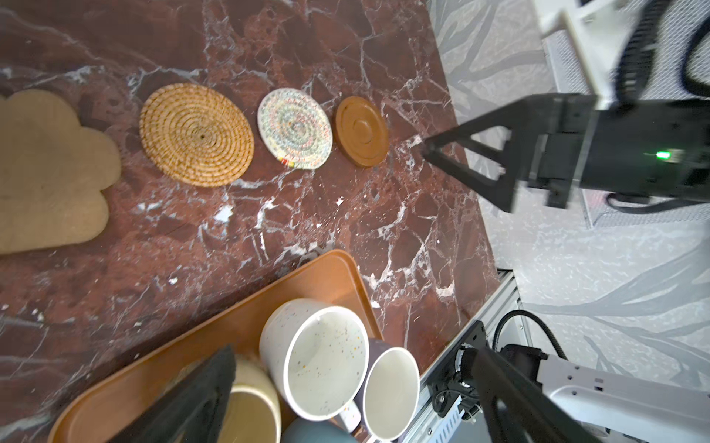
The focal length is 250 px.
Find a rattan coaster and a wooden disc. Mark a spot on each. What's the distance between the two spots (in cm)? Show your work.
Rattan coaster: pixel (196, 131), depth ≈ 26.9 cm
Wooden disc: pixel (361, 126), depth ≈ 41.0 cm
Gap in the image plane ≈ 19.0 cm
Depth gap = 41.0 - 26.9 = 14.1 cm
Distance = sqrt(gap in the image plane^2 + depth gap^2) = sqrt(19.0^2 + 14.1^2) = 23.7 cm
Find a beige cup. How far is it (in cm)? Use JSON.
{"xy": [252, 417], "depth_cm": 20.8}
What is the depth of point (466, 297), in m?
0.539
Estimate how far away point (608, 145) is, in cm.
15.6
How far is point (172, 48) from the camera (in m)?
0.269
